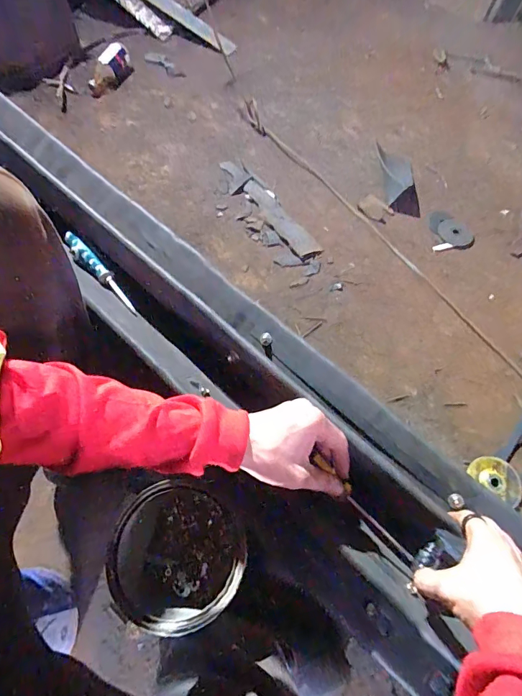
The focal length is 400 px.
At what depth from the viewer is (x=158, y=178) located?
108.4 centimetres

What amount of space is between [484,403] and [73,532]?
811mm

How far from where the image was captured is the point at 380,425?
49.0 centimetres

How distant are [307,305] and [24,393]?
26.63 inches

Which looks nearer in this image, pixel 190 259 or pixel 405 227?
pixel 190 259

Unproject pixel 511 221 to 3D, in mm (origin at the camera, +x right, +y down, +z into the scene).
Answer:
(693, -351, 1120)

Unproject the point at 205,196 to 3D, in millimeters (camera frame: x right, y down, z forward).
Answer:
(-145, -394, 1054)

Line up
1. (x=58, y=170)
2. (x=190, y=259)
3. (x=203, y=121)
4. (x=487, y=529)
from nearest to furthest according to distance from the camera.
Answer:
(x=487, y=529)
(x=190, y=259)
(x=58, y=170)
(x=203, y=121)

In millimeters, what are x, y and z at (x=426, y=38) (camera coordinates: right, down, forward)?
(583, -1093, 1430)

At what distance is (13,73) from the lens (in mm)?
1460

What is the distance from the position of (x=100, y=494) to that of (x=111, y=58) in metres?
1.218

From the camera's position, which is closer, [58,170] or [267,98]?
[58,170]

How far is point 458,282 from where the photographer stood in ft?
3.138

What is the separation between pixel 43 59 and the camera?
1.405 m

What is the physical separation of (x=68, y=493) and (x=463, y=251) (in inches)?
38.85

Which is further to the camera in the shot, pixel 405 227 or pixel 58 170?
pixel 405 227

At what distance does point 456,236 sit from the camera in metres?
0.997

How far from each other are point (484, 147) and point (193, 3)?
118.3 centimetres

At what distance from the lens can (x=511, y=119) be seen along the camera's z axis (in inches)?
53.23

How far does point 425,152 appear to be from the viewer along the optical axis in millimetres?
1243

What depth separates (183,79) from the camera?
125.1 cm

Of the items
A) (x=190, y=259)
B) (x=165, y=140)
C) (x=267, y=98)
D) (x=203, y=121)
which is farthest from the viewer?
(x=267, y=98)

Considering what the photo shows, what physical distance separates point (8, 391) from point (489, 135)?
1495mm
